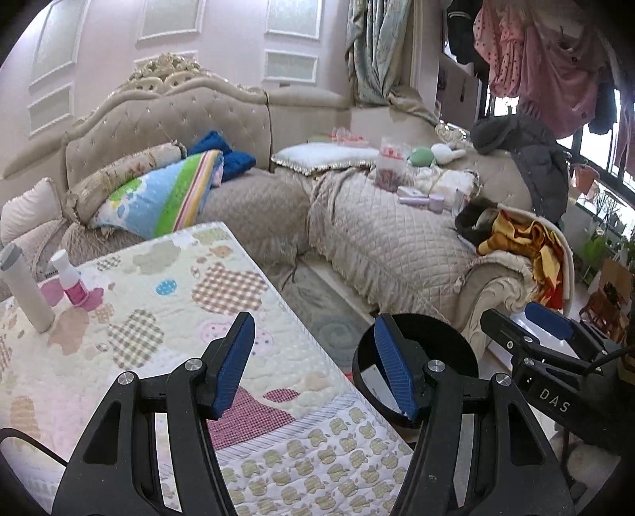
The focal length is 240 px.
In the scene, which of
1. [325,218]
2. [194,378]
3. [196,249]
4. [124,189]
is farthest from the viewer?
[325,218]

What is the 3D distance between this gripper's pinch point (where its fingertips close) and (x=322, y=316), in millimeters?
907

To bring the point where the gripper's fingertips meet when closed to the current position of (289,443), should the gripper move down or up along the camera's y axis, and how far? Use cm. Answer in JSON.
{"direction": "down", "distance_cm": 15.6}

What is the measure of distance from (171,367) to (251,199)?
3.049 feet

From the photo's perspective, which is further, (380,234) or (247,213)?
(247,213)

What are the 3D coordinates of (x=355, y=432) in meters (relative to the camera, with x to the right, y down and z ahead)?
(0.044, 0.187, 0.214)

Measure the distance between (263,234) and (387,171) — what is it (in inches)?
27.47

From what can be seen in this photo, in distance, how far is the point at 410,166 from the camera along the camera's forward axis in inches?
45.58

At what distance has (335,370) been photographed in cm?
28.9

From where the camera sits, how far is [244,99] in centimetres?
136.8

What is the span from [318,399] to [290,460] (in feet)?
0.270

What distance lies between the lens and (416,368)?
0.078 m

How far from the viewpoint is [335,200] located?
1144 mm

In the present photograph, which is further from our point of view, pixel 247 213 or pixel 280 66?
pixel 280 66

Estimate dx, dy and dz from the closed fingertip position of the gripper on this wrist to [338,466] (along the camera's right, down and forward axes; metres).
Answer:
(0.024, 0.174, 0.049)

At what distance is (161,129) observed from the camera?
108.6cm

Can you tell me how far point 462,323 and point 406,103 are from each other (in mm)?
1446

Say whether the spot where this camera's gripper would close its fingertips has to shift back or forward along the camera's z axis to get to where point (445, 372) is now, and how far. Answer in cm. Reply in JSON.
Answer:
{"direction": "back", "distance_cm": 5.9}

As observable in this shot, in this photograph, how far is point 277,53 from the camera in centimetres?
138.7

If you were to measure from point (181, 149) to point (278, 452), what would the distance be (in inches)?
53.49

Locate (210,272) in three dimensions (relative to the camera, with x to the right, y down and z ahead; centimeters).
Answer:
(-19.1, 2.3, 42.5)

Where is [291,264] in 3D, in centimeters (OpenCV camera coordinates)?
(-11.8, 2.7, 127.9)

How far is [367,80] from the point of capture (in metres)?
1.551

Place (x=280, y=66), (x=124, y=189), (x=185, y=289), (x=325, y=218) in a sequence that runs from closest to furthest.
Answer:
(x=185, y=289) → (x=124, y=189) → (x=325, y=218) → (x=280, y=66)

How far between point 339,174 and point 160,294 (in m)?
1.098

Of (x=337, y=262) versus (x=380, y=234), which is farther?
(x=337, y=262)

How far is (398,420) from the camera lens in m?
0.244
